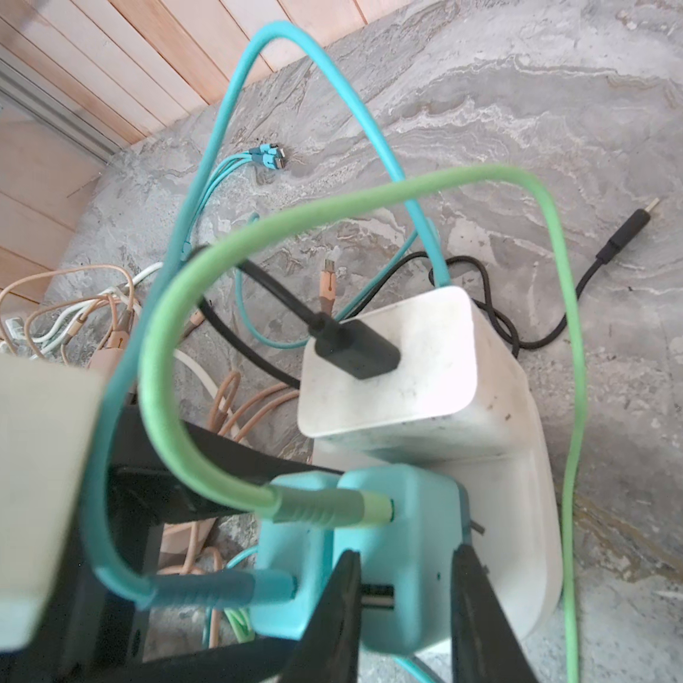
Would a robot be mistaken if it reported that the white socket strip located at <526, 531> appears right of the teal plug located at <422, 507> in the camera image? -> No.
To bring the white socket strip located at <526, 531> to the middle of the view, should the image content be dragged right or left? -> Left.
